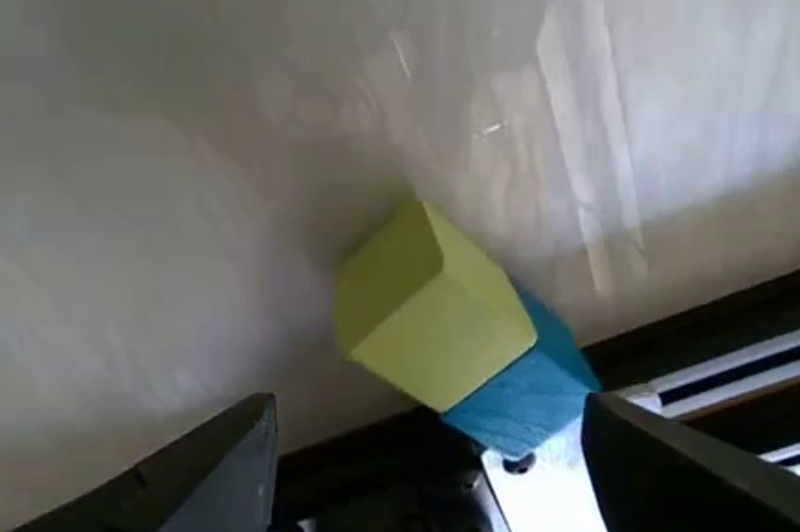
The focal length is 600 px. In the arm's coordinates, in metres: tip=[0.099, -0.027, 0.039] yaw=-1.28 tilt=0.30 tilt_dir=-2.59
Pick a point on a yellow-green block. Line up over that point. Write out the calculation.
Yellow-green block: at (435, 303)
Where the gripper would land: (410, 361)
Error right in the image ≈ 0.004 m
Error up in the image ≈ 0.014 m
Image right, in the arm's axes = (cos(yaw), sin(yaw)) = (cos(-1.28), sin(-1.28)) = (0.287, -0.958)
Image up, in the arm's axes = (-sin(yaw), cos(yaw)) = (0.958, 0.287)
Move = error right × image right + error up × image up = 0.004 × (0.287, -0.958) + 0.014 × (0.958, 0.287) = (0.015, 0.000) m
New position = tip + move = (0.099, -0.027) + (0.015, 0.000) = (0.114, -0.027) m
Distance to move = √(0.015² + 0.000²) = 0.015 m
Already lined up (within 0.02 m)? 0.015 < 0.02, so yes
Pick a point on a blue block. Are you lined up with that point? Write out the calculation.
Blue block: at (533, 393)
Where the gripper would land: (410, 361)
Error right in the image ≈ 0.030 m
Error up in the image ≈ -0.015 m
Image right, in the arm's axes = (cos(yaw), sin(yaw)) = (cos(-1.28), sin(-1.28)) = (0.287, -0.958)
Image up, in the arm's axes = (-sin(yaw), cos(yaw)) = (0.958, 0.287)
Move = error right × image right + error up × image up = 0.030 × (0.287, -0.958) + (-0.015) × (0.958, 0.287) = (-0.006, -0.033) m
New position = tip + move = (0.099, -0.027) + (-0.006, -0.033) = (0.093, -0.060) m
Distance to move = √((-0.006)² + (-0.033)²) = 0.034 m
Lined up (within 0.02 m)? 0.034 ≥ 0.02, so no
